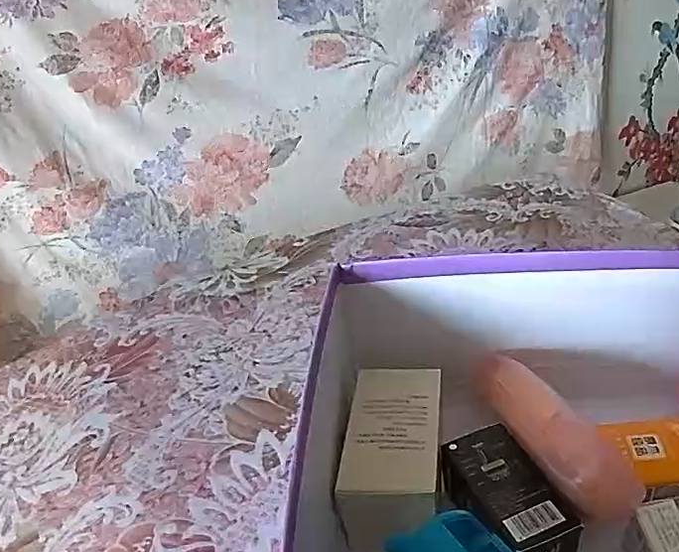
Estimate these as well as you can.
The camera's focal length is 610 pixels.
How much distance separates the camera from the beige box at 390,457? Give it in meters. 0.298m
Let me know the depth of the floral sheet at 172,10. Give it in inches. 26.7in
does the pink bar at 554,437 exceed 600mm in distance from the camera no
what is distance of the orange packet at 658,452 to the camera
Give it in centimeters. 29.8cm
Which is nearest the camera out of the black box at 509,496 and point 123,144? the black box at 509,496
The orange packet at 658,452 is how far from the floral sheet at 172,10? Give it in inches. 27.1in
